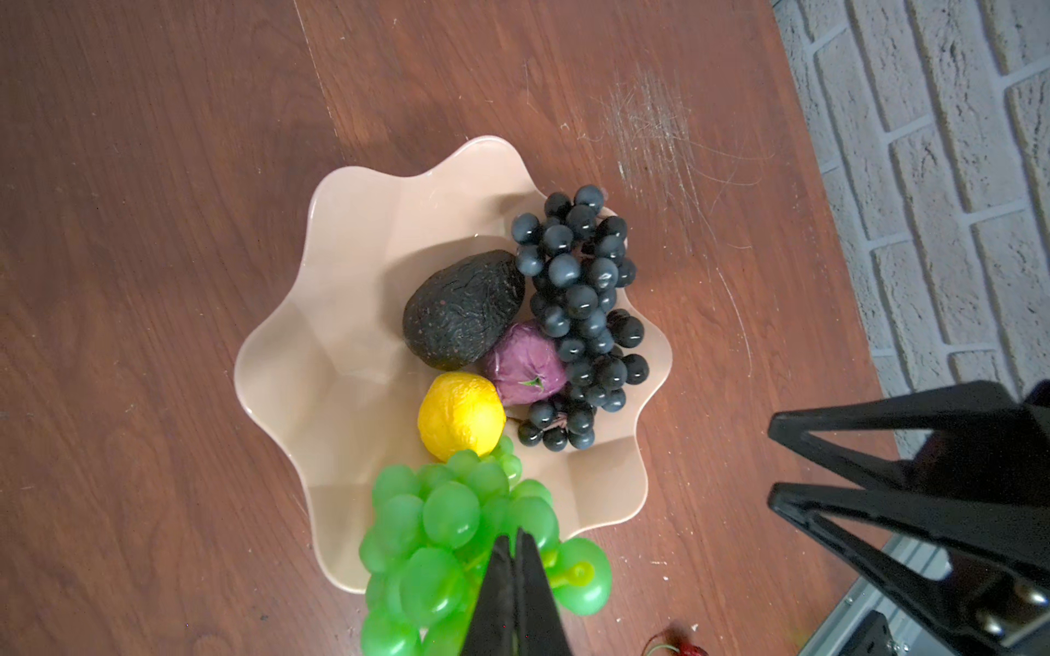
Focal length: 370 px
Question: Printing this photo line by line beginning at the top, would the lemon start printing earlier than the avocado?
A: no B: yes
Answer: A

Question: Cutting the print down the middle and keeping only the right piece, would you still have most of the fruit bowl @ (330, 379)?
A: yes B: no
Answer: B

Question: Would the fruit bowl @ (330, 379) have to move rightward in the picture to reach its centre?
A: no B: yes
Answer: B

